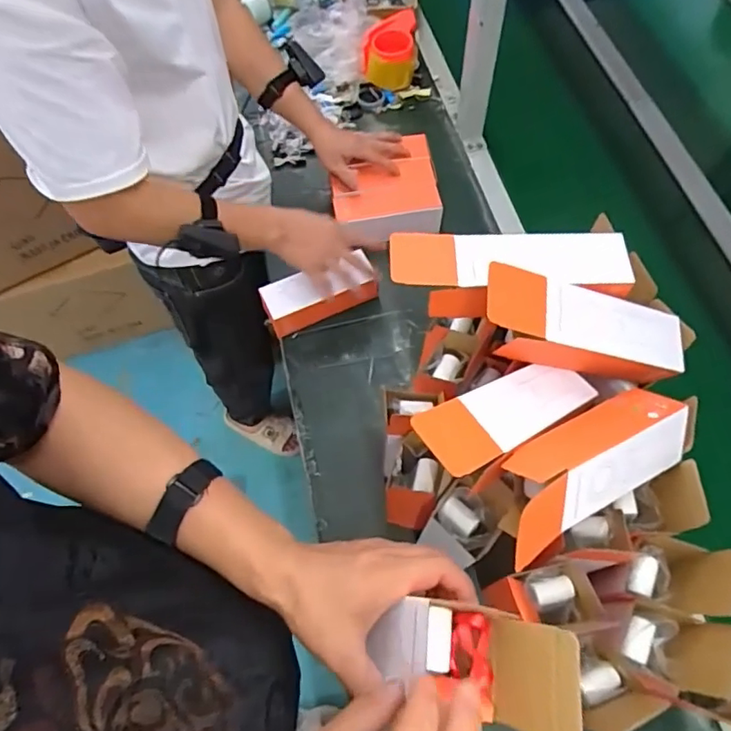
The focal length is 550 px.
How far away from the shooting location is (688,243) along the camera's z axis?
1.184 metres

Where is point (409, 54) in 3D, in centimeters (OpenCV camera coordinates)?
(8.4, -59.8, 106.0)

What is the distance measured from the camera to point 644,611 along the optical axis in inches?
20.85

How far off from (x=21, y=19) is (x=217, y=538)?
18.51 inches

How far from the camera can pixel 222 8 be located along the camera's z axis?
2.738 feet

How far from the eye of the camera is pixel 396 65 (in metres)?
1.082

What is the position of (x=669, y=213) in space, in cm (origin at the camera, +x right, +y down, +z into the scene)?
(65.4, -32.7, 118.6)

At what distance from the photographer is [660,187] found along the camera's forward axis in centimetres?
117.4

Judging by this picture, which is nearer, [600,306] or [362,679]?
[362,679]

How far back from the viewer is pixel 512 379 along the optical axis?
537 mm

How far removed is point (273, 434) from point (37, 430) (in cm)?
117.5

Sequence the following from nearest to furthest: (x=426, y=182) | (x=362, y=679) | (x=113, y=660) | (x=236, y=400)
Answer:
(x=113, y=660)
(x=362, y=679)
(x=426, y=182)
(x=236, y=400)

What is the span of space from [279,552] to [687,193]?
3.744ft

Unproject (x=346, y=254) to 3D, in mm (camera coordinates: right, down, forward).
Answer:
(-28, -162, 802)

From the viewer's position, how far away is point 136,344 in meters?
1.704

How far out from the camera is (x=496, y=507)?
53.5 cm

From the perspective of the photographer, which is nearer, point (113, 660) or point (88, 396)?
point (113, 660)

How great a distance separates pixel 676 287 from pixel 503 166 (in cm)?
48.2

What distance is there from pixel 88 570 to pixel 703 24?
182.4cm

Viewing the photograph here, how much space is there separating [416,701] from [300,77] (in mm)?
878

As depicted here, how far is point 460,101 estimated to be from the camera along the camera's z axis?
106.1cm

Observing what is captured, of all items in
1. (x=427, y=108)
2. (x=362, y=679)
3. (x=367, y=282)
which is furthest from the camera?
(x=427, y=108)

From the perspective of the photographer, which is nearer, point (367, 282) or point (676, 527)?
point (676, 527)
